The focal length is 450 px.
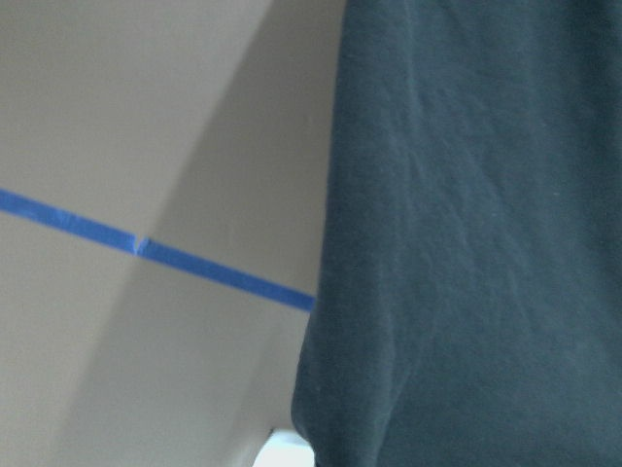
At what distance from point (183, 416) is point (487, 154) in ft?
0.75

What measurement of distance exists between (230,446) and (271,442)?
0.085 ft

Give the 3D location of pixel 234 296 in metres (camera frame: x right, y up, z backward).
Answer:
(-0.043, -0.034, -0.255)

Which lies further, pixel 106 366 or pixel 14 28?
pixel 106 366

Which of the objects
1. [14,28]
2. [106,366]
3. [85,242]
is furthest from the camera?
[106,366]

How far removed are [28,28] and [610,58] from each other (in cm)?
29.9

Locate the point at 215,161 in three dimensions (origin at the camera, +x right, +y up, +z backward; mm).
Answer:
(-49, 38, -231)

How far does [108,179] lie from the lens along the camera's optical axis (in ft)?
0.73

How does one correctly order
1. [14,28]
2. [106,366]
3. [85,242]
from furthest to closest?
[106,366]
[85,242]
[14,28]

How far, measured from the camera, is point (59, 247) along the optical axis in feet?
0.74

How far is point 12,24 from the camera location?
0.636 ft

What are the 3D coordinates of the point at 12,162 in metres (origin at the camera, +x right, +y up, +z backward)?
(-0.139, 0.034, -0.209)

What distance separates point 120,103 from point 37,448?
0.641 ft

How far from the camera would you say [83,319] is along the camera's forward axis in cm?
23.8

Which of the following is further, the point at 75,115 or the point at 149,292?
the point at 149,292

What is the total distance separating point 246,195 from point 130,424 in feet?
0.50

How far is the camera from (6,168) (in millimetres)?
210

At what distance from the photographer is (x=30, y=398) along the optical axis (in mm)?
241

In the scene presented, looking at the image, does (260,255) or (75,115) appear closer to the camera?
(75,115)

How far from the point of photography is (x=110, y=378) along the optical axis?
25.2 centimetres

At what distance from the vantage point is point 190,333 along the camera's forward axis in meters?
0.25

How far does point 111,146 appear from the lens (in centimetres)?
21.8

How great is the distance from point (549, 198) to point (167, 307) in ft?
0.73
